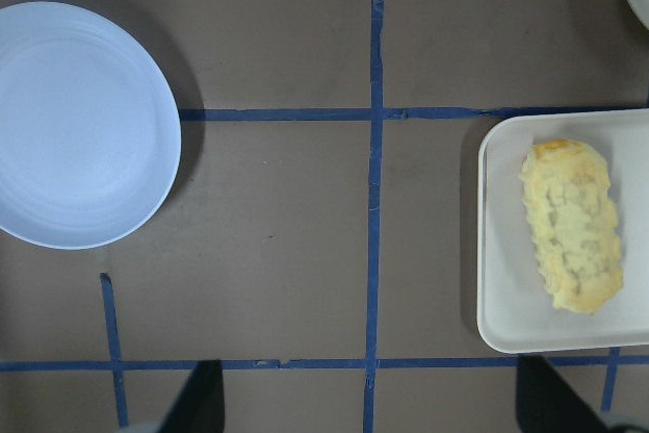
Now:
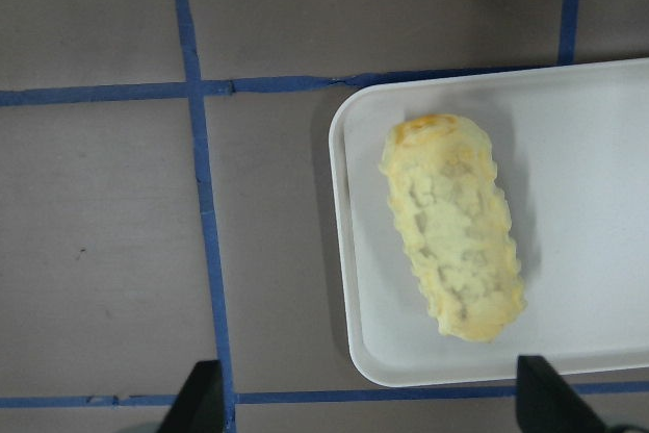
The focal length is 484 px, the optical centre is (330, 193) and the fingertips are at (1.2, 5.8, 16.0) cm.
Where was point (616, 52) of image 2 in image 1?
out of view
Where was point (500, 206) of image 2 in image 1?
[612, 208]
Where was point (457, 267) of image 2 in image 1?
[576, 253]
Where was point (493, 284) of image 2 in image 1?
[603, 267]
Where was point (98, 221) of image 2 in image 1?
[286, 214]
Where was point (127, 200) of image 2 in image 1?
[312, 197]
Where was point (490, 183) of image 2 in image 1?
[605, 191]
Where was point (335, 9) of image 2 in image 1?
[489, 60]
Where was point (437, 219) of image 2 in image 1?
[565, 216]
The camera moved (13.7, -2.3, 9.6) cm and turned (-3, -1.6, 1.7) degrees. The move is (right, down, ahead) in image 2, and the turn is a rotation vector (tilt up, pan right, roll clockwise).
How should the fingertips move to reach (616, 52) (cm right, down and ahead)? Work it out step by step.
In image 1: out of view, so can't triangulate
Estimated depth: about 30.3 cm
Right of the camera = (x - centre x) * depth / focal length = (616 - 330) * 30.3 / 484 = 17.9 cm
Down from the camera = (y - centre y) * depth / focal length = (52 - 193) * 30.3 / 484 = -8.8 cm
Offset = (right, down, depth) - fingertips = (17.9, -8.8, 30.3) - (1.2, 5.8, 16.0) = (16.7, -14.6, 14.3) cm
Would closing now pinch that exact spot? no
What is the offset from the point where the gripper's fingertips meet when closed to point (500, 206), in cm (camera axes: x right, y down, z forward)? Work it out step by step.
In image 1: (612, 208)
Lens distortion: small
Corrected for the turn = (612, 208) rotated by (3, 1.6, -1.7) degrees = (630, 174)
Disparity in x = 630 - 500 = 130 px
Pixels from centre = 630 - 330 = 300 px
Depth = (focal length * move right - pixels from centre * move ahead) / disparity = (484 * 13.7 - 300 * 9.6) / 130 = (6630.8 - 2880) / 130 = 3750.8 / 130 = 28.9 cm
Right of the camera = (x - centre x) * depth / focal length = (500 - 330) * 28.9 / 484 = 10.2 cm
Down from the camera = (y - centre y) * depth / focal length = (206 - 193) * 28.9 / 484 = 0.8 cm
Offset = (right, down, depth) - fingertips = (10.2, 0.8, 28.9) - (1.2, 5.8, 16.0) = (9.0, -5.0, 12.9) cm
Would closing now pinch that exact spot? no
